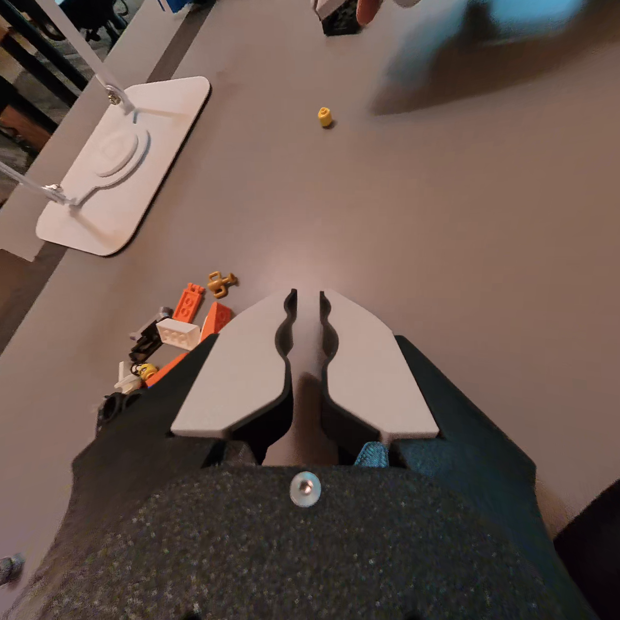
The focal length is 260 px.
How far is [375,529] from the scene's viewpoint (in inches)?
1.74

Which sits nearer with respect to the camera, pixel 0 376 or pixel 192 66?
pixel 0 376

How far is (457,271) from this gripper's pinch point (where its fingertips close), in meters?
0.085

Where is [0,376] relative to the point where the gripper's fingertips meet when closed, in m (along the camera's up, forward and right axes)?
(-0.072, 0.101, -0.290)

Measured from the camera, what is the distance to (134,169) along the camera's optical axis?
27.5 centimetres

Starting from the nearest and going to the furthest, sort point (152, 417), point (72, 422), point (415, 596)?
point (415, 596) < point (152, 417) < point (72, 422)

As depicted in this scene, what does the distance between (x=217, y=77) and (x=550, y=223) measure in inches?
13.54

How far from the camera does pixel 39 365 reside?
0.233 metres

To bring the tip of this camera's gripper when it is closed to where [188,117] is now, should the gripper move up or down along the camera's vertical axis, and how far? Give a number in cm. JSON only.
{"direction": "up", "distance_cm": 19.3}

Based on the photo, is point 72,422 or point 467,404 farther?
point 72,422

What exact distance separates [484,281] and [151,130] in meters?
0.358

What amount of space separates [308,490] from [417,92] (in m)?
0.255

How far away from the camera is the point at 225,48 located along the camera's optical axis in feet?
0.984

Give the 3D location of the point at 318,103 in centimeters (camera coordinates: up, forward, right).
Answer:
(17.7, 22.3, 0.7)

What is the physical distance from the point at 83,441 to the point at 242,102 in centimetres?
32.6

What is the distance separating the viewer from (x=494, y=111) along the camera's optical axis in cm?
16.8

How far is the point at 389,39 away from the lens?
8.61 inches

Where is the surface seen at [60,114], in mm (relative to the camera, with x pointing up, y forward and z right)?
(1660, 2212, -2124)

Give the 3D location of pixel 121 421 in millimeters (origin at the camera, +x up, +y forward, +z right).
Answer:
(-27, 64, -46)

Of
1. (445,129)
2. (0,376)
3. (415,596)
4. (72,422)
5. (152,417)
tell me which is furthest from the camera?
(0,376)

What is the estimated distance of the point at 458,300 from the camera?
0.142 metres

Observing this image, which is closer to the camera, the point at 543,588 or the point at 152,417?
the point at 543,588

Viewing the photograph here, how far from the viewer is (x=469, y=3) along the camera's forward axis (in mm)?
203

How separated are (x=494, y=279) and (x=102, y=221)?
34.3cm

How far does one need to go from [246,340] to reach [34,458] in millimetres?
244

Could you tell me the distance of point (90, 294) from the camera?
0.242 meters

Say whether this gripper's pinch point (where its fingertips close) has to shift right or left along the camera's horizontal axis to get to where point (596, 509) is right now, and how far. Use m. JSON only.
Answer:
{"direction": "right", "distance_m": 0.111}
